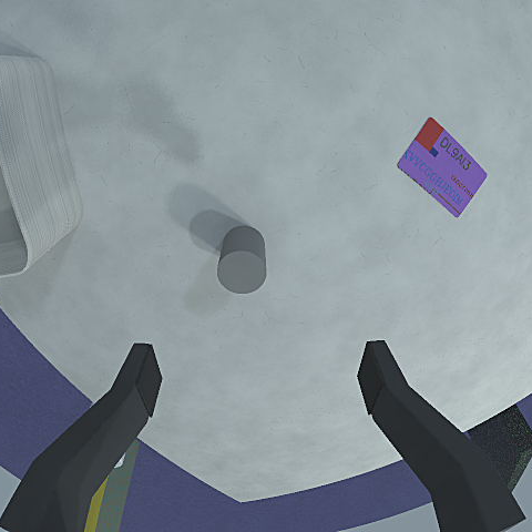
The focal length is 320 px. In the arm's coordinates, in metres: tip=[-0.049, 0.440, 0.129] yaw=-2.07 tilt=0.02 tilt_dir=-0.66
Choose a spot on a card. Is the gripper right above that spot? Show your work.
Card: at (442, 167)
Where the gripper would land: (257, 218)
Gap right in the image ≈ 0.162 m
Gap up in the image ≈ 0.050 m
Image right, in the arm's axes = (cos(yaw), sin(yaw)) = (cos(-2.07), sin(-2.07)) = (-0.479, -0.878)
Image up, in the arm's axes = (-sin(yaw), cos(yaw)) = (0.878, -0.479)
Move = gap right × image right + gap up × image up = 0.162 × (-0.479, -0.878) + 0.050 × (0.878, -0.479) = (-0.034, -0.166) m
New position = tip + move = (-0.049, 0.440) + (-0.034, -0.166) = (-0.083, 0.274) m
Distance to move = √((-0.034)² + (-0.166)²) = 0.169 m
Lined up (within 0.02 m)? 0.169 ≥ 0.02, so no
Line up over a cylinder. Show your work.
Cylinder: at (242, 261)
Where the gripper would land: (257, 218)
Gap right in the image ≈ -0.011 m
Gap up in the image ≈ -0.014 m
Image right, in the arm's axes = (cos(yaw), sin(yaw)) = (cos(-2.07), sin(-2.07)) = (-0.479, -0.878)
Image up, in the arm's axes = (-sin(yaw), cos(yaw)) = (0.878, -0.479)
Move = gap right × image right + gap up × image up = -0.011 × (-0.479, -0.878) + (-0.014) × (0.878, -0.479) = (-0.007, 0.016) m
New position = tip + move = (-0.049, 0.440) + (-0.007, 0.016) = (-0.056, 0.456) m
Distance to move = √((-0.007)² + 0.016²) = 0.017 m
Lined up before the move (within 0.02 m)? 0.017 < 0.02, so yes
